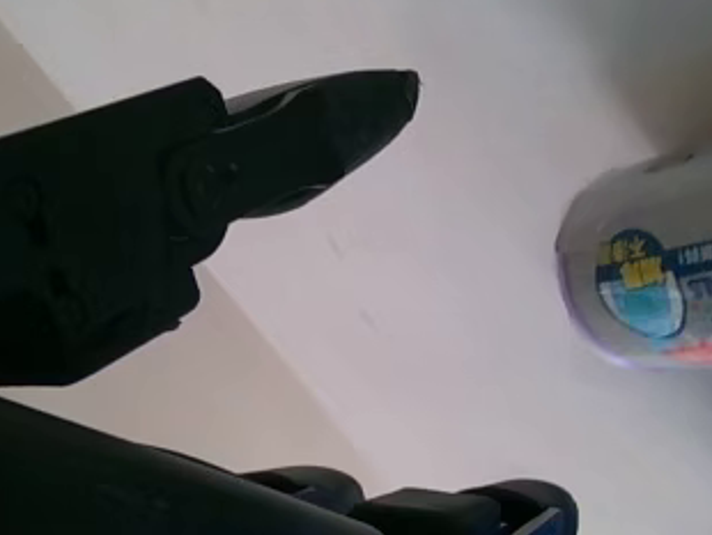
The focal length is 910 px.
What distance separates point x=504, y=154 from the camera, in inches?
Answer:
10.3in
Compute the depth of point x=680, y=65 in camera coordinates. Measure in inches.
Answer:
7.6in
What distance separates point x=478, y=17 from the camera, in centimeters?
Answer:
23.0cm
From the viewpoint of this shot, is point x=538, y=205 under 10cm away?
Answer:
no
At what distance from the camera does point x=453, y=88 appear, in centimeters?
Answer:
25.7cm
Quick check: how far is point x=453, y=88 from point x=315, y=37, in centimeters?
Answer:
6.2cm
